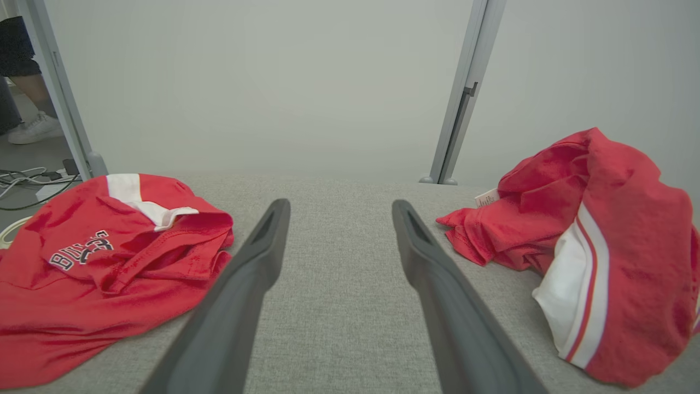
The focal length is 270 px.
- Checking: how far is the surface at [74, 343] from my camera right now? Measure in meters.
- around 0.175 m
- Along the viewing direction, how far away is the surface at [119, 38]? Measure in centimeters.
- around 60.0 cm
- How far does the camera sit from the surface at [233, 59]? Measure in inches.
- around 24.5 in
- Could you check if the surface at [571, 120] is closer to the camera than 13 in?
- no
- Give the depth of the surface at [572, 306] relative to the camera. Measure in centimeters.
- around 19.4 cm
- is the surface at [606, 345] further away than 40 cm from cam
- no
